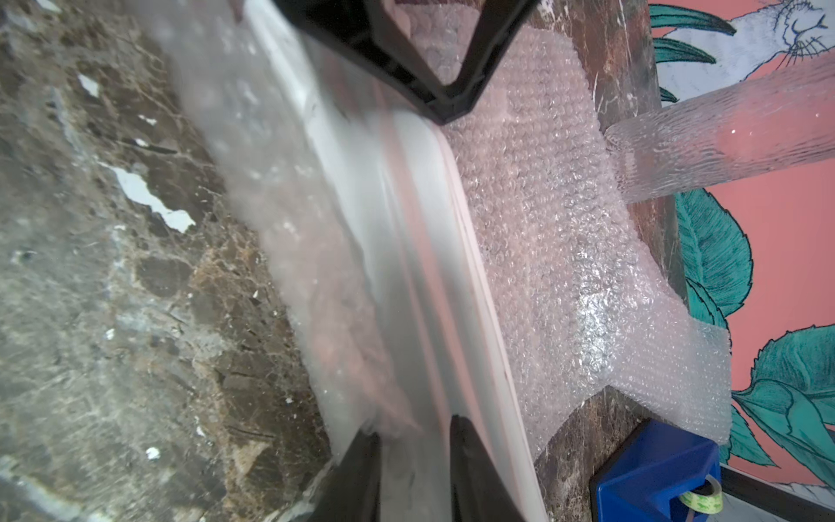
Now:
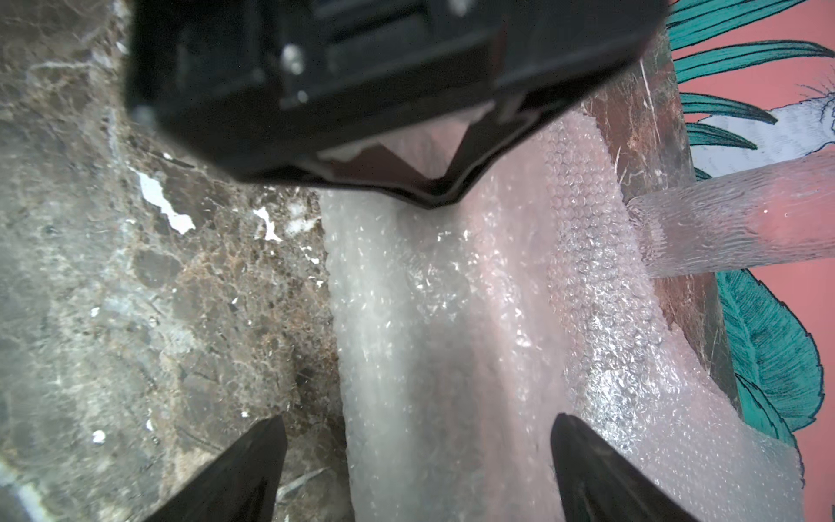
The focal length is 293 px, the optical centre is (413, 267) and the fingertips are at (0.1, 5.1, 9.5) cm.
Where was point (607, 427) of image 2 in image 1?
[596, 342]
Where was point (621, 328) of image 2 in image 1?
[604, 254]
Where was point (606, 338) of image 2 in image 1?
[591, 265]
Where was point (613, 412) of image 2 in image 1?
[600, 329]
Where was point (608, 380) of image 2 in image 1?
[595, 302]
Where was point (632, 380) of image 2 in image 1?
[615, 299]
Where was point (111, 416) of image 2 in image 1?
[159, 432]
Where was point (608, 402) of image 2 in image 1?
[595, 321]
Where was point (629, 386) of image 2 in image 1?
[612, 304]
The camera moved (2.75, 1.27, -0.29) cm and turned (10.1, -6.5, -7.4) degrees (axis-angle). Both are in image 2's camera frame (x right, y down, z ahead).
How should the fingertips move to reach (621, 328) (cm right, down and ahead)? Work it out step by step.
Same point in image 1: (604, 254)
Lens distortion: small
Without the rotation = (604, 254) rotated by (-10.1, 6.5, 7.4) degrees = (656, 337)
Disparity in x = 656 - 621 = 35 px
Pixels from centre = 656 - 413 = 243 px
Depth = (focal length × move right - pixels from centre × move ahead) / disparity = (293 × 2.75 - 243 × (-0.29)) / 35 = (805.75 - (-70.47)) / 35 = 876.22 / 35 = 25.0 cm
Right of the camera ≈ 17.9 cm
Down from the camera ≈ 4.8 cm
From the fingertips = (right, down, depth) - fingertips = (17.9, 4.8, 25.0) - (0.1, 5.1, 9.5) = (17.8, -0.3, 15.5) cm
Between the fingers? no
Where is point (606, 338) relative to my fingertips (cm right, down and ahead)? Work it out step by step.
Same point in image 1: (591, 265)
Lens distortion: small
Without the rotation = (591, 265) rotated by (-10.1, 6.5, 7.4) degrees = (640, 347)
Disparity in x = 640 - 606 = 34 px
Pixels from centre = 640 - 413 = 227 px
Depth = (focal length × move right - pixels from centre × move ahead) / disparity = (293 × 2.75 - 227 × (-0.29)) / 34 = (805.75 - (-65.83)) / 34 = 871.58 / 34 = 25.6 cm
Right of the camera ≈ 16.9 cm
Down from the camera ≈ 5.8 cm
From the fingertips = (right, down, depth) - fingertips = (16.9, 5.8, 25.6) - (0.1, 5.1, 9.5) = (16.8, 0.7, 16.1) cm
Between the fingers? no
